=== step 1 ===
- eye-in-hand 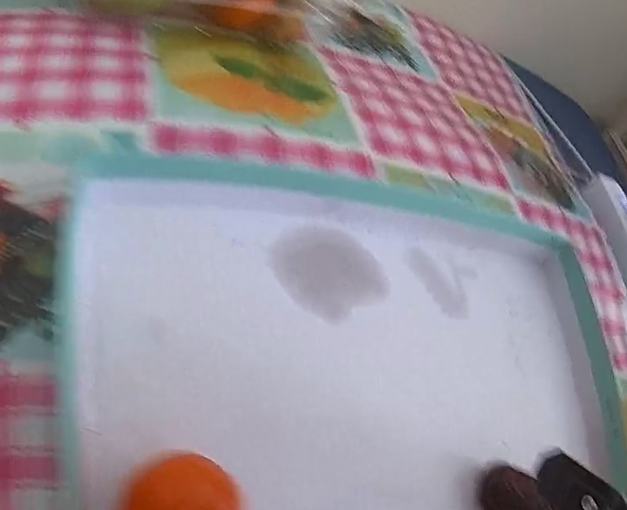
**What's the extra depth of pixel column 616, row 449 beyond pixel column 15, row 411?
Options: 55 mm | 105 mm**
105 mm

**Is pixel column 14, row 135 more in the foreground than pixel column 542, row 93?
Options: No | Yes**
Yes

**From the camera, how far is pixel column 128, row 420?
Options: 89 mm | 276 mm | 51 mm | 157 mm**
157 mm

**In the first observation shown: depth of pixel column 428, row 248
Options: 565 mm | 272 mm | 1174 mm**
272 mm

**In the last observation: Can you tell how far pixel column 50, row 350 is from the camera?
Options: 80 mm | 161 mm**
161 mm

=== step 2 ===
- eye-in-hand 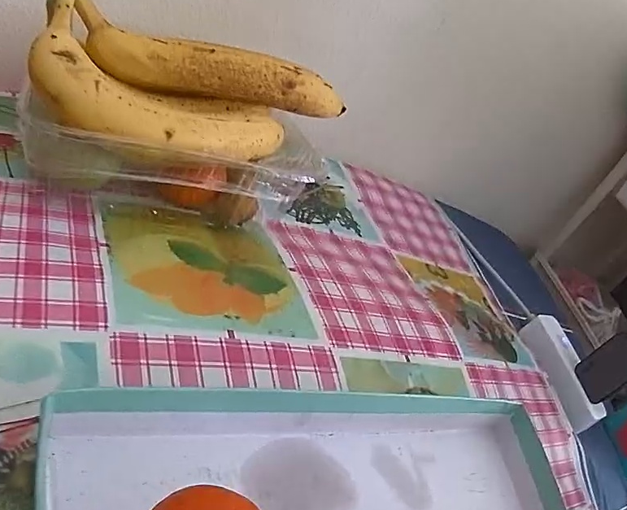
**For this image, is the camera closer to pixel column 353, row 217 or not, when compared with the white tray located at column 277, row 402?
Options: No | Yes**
No

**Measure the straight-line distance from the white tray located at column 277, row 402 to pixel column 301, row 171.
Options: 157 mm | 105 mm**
157 mm

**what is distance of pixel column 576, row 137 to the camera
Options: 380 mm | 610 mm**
610 mm

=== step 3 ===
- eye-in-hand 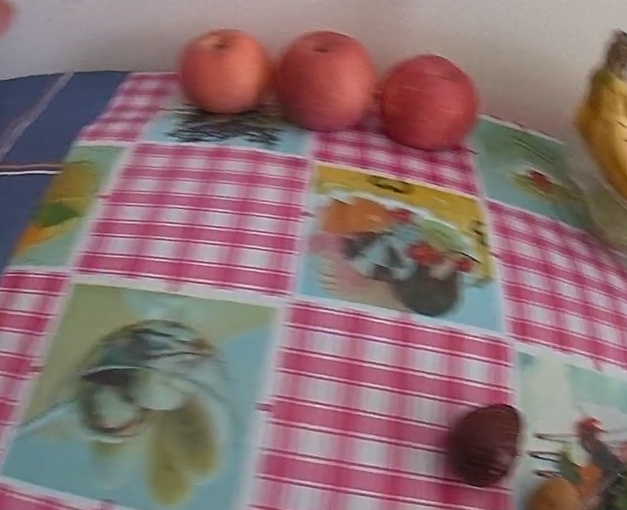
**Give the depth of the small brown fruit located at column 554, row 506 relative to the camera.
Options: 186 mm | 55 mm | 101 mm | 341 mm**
186 mm

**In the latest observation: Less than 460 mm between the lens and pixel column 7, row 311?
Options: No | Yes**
Yes

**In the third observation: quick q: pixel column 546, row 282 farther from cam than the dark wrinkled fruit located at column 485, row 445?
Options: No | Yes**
Yes

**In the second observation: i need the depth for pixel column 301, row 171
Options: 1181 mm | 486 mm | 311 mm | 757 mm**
311 mm

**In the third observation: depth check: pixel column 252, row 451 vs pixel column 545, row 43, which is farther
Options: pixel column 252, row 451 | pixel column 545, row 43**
pixel column 545, row 43

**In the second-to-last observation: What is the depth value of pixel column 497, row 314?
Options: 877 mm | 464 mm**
464 mm

